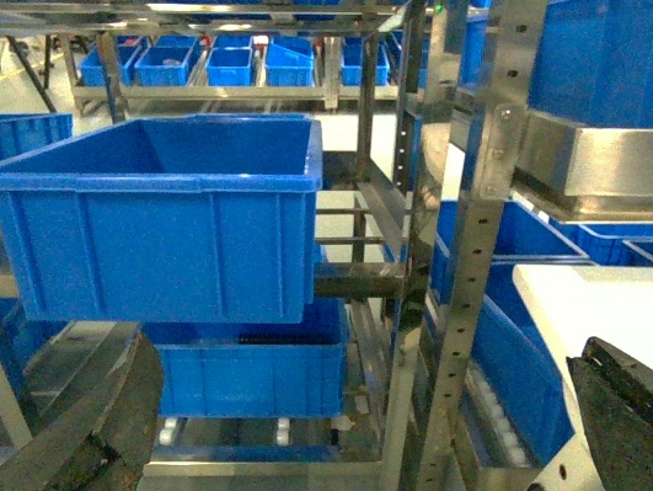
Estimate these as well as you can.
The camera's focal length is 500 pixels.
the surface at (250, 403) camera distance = 99 cm
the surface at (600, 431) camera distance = 9 cm
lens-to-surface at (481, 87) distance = 62 cm
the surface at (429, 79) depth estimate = 59 cm
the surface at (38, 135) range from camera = 116 cm
